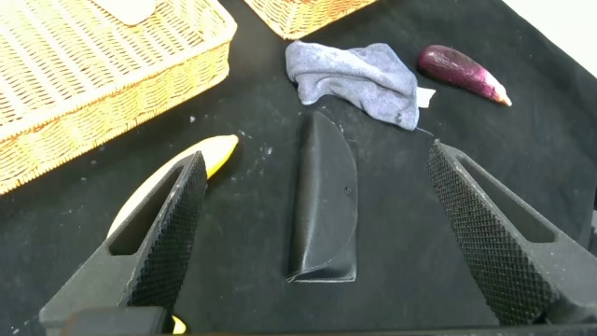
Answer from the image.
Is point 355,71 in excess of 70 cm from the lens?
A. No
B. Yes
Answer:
A. No
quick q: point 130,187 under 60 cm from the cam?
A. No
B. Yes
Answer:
B. Yes
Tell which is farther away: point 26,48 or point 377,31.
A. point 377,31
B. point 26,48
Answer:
A. point 377,31
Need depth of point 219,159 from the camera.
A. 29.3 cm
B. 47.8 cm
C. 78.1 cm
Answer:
A. 29.3 cm
